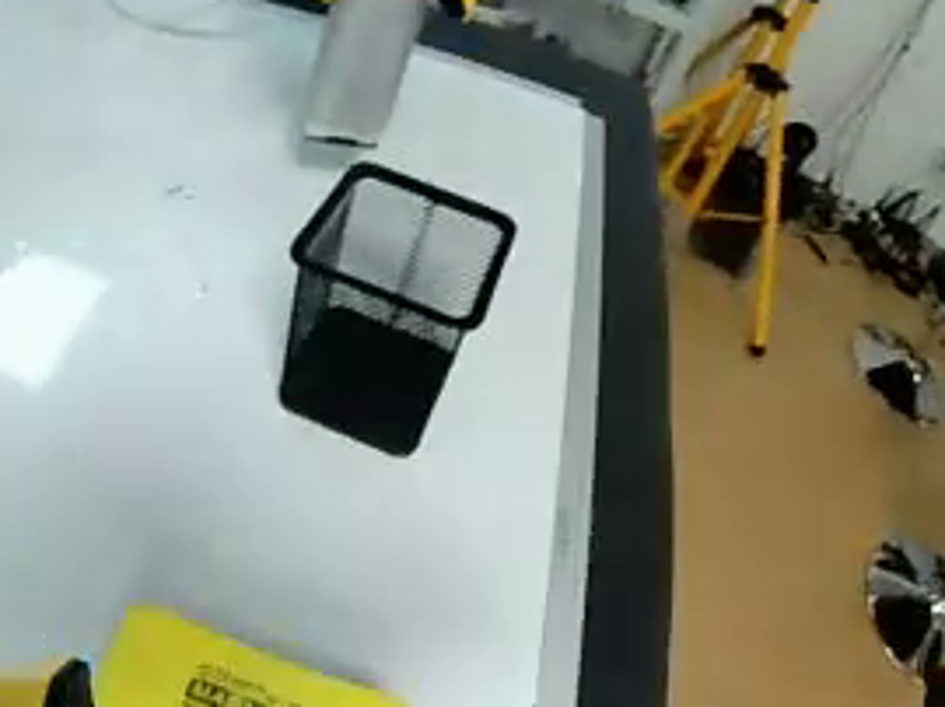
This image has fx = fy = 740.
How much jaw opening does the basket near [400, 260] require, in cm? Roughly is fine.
approximately 7 centimetres
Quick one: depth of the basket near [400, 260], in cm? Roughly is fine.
approximately 34 centimetres
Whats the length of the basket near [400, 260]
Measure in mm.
approximately 120 millimetres
